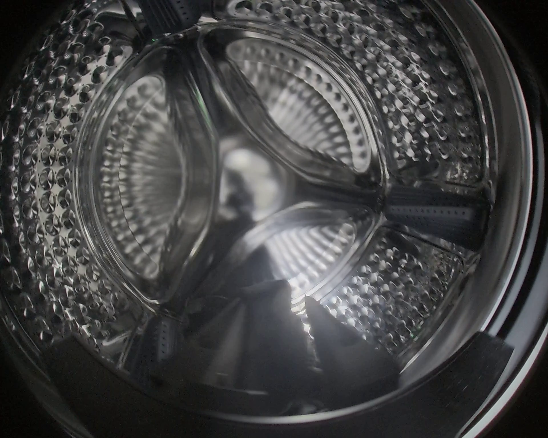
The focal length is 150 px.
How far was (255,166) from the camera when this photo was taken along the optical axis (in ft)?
0.48

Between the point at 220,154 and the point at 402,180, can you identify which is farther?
the point at 402,180

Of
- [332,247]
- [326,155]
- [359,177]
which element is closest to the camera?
[326,155]

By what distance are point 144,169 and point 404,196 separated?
349 millimetres

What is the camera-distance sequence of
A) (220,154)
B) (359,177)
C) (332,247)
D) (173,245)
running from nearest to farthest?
(220,154) < (173,245) < (359,177) < (332,247)

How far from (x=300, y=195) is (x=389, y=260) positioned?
199mm

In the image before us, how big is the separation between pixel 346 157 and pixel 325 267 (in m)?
0.20

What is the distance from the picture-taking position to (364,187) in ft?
0.76

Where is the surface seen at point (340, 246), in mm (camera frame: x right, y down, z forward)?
(129, 56, 271)

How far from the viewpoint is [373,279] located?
218 millimetres

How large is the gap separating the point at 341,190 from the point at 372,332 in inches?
8.81

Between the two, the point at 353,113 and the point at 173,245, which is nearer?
the point at 173,245

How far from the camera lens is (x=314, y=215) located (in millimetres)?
201

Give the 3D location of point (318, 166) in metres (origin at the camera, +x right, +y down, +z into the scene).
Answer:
(0.058, -0.067, 0.182)

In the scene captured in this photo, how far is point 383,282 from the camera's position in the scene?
20.0 cm

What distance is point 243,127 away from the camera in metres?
0.13

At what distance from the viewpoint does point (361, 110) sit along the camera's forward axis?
8.00 inches

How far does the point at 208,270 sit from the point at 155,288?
0.327 feet

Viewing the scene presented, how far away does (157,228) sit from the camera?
157 mm

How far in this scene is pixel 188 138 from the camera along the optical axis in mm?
133

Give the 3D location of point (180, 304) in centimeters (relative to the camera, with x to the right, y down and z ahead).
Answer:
(-13.5, 12.5, 17.4)

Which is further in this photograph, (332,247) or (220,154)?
(332,247)

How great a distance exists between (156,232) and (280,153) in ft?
0.59
